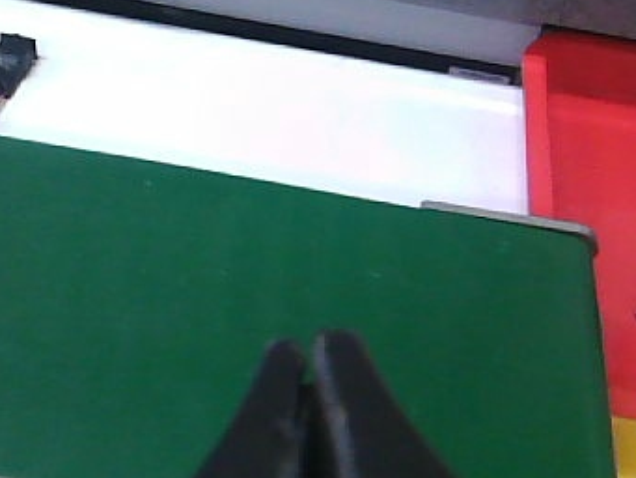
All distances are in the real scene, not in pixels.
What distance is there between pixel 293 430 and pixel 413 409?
0.846 ft

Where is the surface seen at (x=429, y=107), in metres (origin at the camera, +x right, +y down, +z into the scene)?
(0.067, -0.079, 0.548)

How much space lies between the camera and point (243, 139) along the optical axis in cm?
51.1

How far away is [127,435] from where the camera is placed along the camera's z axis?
32.3cm

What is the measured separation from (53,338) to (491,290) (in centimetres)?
17.3

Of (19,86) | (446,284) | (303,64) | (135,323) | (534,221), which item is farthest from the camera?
(303,64)

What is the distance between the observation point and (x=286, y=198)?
1.298ft

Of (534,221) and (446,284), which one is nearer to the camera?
(446,284)

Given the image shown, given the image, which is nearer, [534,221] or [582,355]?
[582,355]

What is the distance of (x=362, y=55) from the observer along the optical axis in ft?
1.87

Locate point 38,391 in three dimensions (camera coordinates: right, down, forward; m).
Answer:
(-0.098, 0.053, 0.329)

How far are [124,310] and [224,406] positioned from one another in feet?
0.18

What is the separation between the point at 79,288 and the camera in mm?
356

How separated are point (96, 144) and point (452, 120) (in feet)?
0.68

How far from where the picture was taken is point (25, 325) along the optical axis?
34.4cm

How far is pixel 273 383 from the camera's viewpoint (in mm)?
102

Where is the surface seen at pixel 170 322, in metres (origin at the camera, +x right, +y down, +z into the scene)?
(-0.056, 0.031, 0.353)

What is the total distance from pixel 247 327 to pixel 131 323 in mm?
44

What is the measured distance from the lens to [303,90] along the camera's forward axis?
0.54m

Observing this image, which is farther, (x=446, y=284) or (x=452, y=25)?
(x=452, y=25)

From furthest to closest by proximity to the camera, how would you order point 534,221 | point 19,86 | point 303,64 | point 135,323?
point 303,64, point 19,86, point 534,221, point 135,323

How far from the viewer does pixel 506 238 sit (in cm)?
39.8

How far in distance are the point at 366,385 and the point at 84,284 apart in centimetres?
27.4
